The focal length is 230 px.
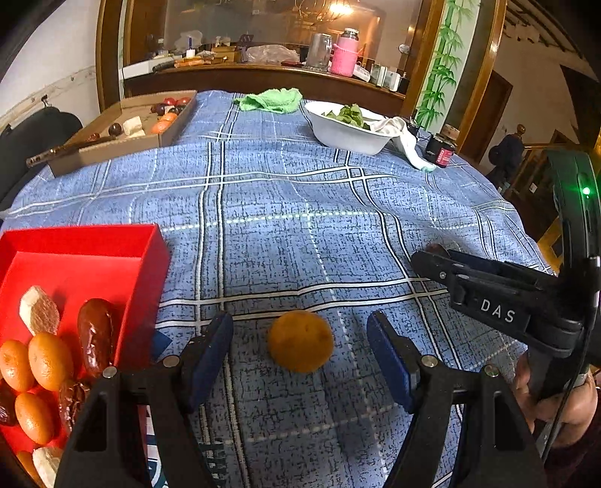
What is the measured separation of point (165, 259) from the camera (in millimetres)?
137

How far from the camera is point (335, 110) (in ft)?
1.094

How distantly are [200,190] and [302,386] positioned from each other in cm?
18.7

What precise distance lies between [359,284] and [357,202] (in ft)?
0.326

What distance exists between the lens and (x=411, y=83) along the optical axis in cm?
56.6

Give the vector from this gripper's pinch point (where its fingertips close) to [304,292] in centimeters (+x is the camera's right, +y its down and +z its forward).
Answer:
(0.3, -0.9, 2.0)

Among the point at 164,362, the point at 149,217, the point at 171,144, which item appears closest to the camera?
the point at 164,362

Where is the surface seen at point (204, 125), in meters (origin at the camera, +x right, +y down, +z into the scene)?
(-0.164, -0.219, 0.327)

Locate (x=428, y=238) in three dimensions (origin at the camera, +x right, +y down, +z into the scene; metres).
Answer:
(0.127, -0.015, 0.204)

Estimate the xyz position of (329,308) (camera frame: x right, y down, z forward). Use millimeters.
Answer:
(19, 36, 145)

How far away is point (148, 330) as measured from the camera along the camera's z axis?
0.348 ft

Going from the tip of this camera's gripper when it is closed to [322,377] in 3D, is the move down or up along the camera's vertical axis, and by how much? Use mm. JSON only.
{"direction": "down", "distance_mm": 34}

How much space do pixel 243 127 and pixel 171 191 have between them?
205 millimetres

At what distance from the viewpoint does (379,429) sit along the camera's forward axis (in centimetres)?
9.5

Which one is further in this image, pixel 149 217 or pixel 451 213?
pixel 451 213

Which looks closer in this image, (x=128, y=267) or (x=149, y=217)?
(x=128, y=267)

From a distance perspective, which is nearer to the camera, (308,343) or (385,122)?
(308,343)

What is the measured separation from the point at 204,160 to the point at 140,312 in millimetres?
203

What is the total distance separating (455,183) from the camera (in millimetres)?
332

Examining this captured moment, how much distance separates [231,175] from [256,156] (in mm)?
49

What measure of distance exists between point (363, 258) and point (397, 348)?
0.358ft

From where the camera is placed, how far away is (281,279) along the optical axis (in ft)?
0.510

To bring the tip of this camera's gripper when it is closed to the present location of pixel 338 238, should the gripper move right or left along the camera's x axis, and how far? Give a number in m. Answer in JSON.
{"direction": "right", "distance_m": 0.032}

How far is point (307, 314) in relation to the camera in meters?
0.117

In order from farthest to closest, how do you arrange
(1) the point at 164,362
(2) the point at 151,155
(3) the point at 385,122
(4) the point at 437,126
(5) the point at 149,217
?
1. (4) the point at 437,126
2. (3) the point at 385,122
3. (2) the point at 151,155
4. (5) the point at 149,217
5. (1) the point at 164,362

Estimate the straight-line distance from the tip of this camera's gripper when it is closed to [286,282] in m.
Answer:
0.030

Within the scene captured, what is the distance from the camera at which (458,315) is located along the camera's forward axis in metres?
0.155
